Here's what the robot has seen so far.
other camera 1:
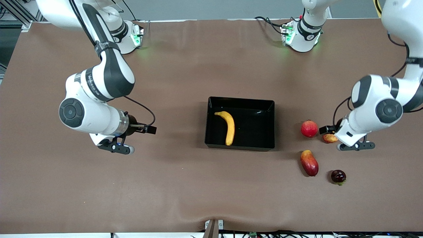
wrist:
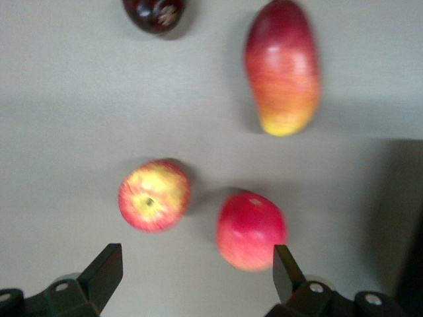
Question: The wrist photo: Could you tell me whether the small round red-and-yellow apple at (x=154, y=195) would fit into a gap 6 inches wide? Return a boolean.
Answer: True

